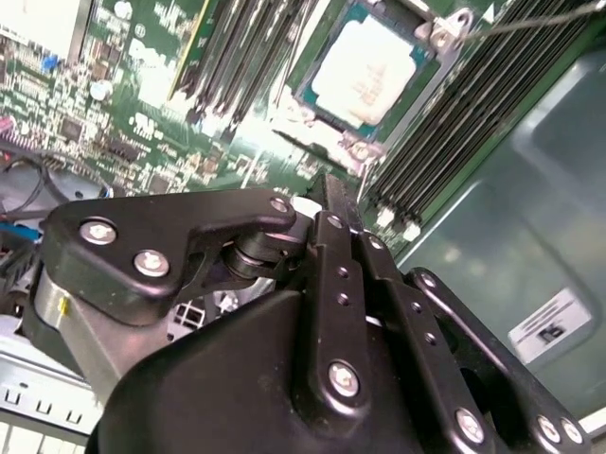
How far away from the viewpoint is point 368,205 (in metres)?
0.228

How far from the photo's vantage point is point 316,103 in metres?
0.205

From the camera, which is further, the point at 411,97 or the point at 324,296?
the point at 411,97

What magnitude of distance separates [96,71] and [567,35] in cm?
24.7

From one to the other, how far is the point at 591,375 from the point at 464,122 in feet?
0.457

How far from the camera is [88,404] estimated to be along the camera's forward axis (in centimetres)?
23.3

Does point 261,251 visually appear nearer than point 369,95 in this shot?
Yes

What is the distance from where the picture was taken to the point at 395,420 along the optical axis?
0.071m

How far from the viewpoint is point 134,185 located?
243 millimetres

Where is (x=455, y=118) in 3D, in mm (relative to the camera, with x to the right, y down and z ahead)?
(87, -59, 210)

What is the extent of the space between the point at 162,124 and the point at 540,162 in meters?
0.207

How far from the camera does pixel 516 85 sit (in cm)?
20.0

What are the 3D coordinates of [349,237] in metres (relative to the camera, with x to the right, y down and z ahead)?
(0.016, 0.005, 0.123)

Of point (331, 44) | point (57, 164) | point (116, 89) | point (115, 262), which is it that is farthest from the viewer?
point (57, 164)

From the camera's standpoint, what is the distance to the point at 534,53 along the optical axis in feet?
0.628

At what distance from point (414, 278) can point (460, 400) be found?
0.053 metres

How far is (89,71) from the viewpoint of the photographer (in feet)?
0.673

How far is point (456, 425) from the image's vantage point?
0.215 feet

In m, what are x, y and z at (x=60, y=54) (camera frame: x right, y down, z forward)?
(-0.126, -0.089, 0.194)

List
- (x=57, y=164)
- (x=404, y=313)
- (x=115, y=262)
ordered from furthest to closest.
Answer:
(x=57, y=164)
(x=404, y=313)
(x=115, y=262)

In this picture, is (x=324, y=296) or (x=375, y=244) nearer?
(x=324, y=296)

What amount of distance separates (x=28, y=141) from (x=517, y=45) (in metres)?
0.284

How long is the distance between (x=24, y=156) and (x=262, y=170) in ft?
0.463
